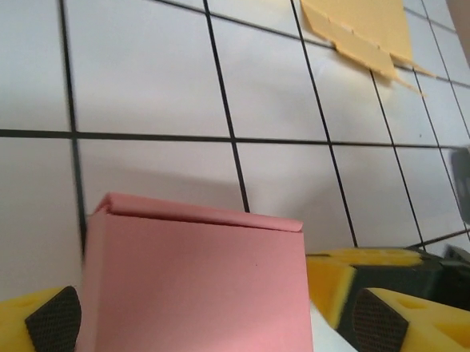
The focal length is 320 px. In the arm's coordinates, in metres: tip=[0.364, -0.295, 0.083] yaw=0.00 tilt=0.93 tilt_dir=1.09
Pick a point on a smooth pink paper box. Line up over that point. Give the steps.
Smooth pink paper box: pixel (195, 291)
Spot straight below the gripper: (171, 300)
Offset right in the image ≈ 0.011 m
Offset up in the image ≈ 0.003 m
Image right, in the arm's axes = (cos(yaw), sin(yaw)) = (cos(0.00), sin(0.00)) = (1.000, 0.000)
Image up, in the arm's axes = (-sin(yaw), cos(yaw)) = (0.000, 1.000)
Move = offset right * image right + offset up * image up = 0.011 * (1.000, 0.000) + 0.003 * (0.000, 1.000) = (0.011, 0.003) m
New position = tip + move = (0.364, -0.295) + (0.011, 0.003) = (0.375, -0.292) m
Length of the move = sqrt(0.011^2 + 0.003^2) = 0.011 m
Lined up before the move (within 0.02 m)? 0.011 < 0.02, so yes
